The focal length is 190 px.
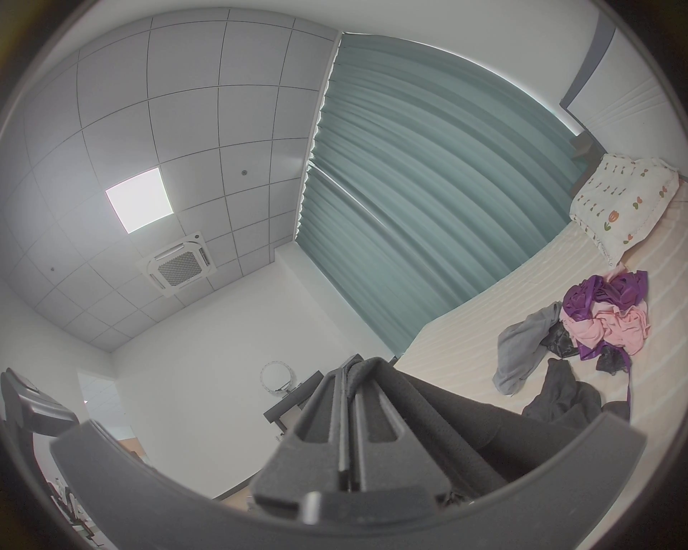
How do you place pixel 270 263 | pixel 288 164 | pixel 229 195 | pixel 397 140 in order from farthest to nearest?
pixel 270 263 > pixel 288 164 > pixel 229 195 > pixel 397 140

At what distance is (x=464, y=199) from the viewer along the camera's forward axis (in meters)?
1.27

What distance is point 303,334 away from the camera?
3.02 meters

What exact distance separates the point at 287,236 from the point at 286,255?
35.8 centimetres

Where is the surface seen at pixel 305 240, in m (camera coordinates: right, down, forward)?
(-0.691, -0.635, 3.325)

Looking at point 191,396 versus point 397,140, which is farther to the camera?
point 191,396

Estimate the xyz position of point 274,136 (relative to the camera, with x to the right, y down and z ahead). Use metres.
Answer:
(-0.777, -1.565, 1.716)

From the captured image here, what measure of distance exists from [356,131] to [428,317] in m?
2.24

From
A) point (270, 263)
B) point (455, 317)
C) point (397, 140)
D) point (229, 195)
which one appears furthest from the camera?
point (270, 263)

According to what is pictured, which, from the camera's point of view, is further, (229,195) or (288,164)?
(288,164)

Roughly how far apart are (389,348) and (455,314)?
1888mm

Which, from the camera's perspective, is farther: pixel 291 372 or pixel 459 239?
pixel 291 372

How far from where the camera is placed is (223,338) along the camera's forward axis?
8.601 ft

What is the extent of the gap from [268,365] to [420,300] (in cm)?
243.0

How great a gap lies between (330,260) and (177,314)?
2.88 meters

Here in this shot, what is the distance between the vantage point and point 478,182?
3.708 ft

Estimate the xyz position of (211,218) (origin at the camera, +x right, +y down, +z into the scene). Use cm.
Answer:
(-163.1, -70.5, 194.8)

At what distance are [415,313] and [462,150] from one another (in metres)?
1.81

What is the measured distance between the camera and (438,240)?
1.61m

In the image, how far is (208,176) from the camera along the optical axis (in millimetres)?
1535

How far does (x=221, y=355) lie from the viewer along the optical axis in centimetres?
248.4

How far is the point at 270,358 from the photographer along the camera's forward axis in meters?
2.69

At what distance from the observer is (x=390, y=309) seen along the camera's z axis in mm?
2517
